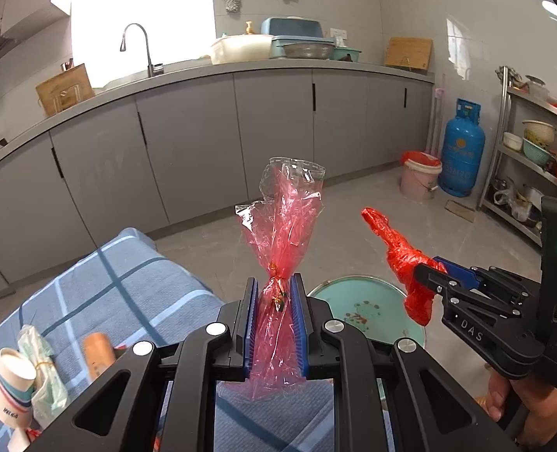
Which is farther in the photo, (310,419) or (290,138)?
(290,138)

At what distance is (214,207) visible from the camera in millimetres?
1196

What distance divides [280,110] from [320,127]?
0.858ft

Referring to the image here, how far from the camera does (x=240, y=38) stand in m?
0.807

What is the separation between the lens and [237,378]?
0.063m

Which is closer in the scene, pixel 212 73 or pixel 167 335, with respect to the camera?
pixel 167 335

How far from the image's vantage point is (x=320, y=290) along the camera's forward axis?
1.257 feet

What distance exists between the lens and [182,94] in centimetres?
83.1

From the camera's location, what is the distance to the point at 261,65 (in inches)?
35.14

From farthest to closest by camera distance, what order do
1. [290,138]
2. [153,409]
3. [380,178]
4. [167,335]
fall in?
[380,178] > [290,138] > [167,335] > [153,409]

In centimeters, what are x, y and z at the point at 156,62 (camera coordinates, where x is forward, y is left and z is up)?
(107.9, 73.6, 100.4)

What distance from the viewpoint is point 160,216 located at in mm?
1078

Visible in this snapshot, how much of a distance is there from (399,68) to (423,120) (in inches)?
20.34

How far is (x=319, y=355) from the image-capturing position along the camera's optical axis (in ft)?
0.221

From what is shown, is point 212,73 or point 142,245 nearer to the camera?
point 142,245

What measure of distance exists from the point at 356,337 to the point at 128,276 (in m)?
0.336

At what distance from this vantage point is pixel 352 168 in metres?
1.488

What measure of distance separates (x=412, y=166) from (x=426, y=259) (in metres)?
1.239

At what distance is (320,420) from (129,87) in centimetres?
109.2

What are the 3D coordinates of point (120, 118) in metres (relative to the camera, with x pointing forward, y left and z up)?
(0.755, 0.641, 0.440)

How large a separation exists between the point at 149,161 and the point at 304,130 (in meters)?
0.784

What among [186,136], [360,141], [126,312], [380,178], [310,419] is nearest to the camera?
[310,419]

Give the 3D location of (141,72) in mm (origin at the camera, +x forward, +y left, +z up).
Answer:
(1065, 827, 934)
